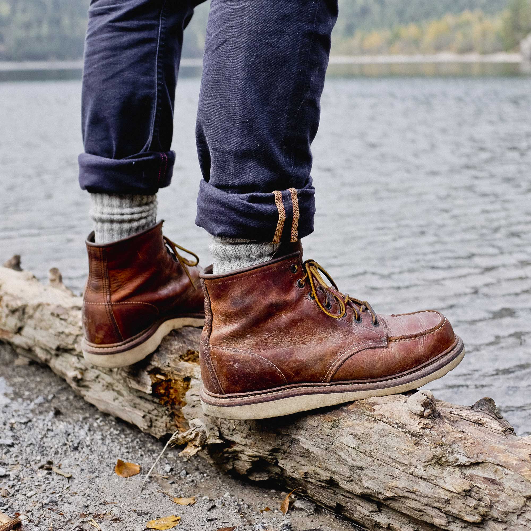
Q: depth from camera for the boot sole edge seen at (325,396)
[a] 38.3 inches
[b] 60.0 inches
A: a
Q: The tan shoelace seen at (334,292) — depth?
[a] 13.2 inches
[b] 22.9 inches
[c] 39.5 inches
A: c
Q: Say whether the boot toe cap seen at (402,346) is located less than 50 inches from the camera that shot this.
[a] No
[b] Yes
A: b
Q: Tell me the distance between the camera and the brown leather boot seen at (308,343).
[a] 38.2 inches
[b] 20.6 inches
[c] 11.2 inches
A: a
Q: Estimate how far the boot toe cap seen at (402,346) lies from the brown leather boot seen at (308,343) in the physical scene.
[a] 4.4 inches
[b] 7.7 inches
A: a
